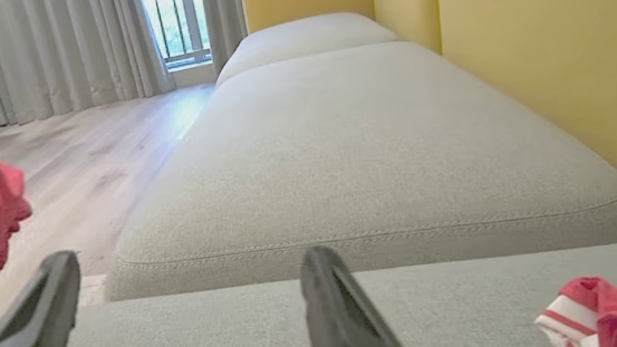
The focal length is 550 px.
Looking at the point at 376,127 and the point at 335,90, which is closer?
the point at 376,127

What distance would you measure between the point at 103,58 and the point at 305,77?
288.6 centimetres

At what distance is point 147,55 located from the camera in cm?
363.6

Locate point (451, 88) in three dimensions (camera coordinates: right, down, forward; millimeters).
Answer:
(216, -130, 948)

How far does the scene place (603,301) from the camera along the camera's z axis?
0.277 metres

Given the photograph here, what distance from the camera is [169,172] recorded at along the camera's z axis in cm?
78.3

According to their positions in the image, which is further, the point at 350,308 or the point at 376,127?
the point at 376,127

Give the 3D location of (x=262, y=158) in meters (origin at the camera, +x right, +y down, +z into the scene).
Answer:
(-0.059, -0.018, 0.715)

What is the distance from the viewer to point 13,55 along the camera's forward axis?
3.569 meters

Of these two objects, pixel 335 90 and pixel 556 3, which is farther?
pixel 335 90

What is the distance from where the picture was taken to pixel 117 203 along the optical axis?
1740 mm

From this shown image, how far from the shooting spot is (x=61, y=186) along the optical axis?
2.019m

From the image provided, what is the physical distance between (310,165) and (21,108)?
144.72 inches

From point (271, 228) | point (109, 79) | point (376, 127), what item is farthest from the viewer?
point (109, 79)

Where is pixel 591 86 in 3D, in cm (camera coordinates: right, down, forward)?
(32.3, -9.9, 73.6)

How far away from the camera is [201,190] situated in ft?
2.187

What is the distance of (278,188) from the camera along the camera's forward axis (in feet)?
2.077

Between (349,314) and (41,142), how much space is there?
323.2cm

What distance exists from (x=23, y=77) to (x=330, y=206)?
12.171ft

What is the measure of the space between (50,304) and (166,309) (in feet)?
1.071

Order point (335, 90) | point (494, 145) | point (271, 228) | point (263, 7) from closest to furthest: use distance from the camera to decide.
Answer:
point (271, 228), point (494, 145), point (335, 90), point (263, 7)

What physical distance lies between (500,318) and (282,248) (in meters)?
0.262

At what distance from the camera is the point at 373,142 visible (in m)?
0.715
